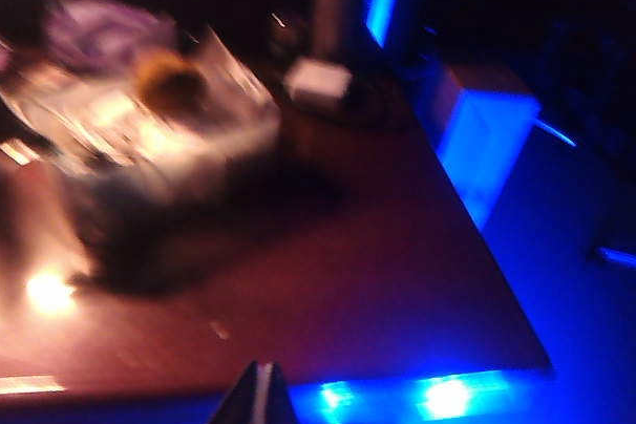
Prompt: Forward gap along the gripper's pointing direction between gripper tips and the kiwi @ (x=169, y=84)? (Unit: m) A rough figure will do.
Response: 0.39 m

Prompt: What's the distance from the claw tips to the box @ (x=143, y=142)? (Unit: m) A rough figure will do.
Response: 0.41 m

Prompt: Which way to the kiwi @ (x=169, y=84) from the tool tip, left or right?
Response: left

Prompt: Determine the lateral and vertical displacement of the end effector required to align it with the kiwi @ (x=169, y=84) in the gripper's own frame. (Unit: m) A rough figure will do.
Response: left by 0.13 m; down by 0.07 m

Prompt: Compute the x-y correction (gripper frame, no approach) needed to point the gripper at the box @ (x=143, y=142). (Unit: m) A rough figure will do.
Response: left by 0.16 m; down by 0.12 m

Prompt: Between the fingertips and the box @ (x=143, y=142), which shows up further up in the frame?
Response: the box @ (x=143, y=142)

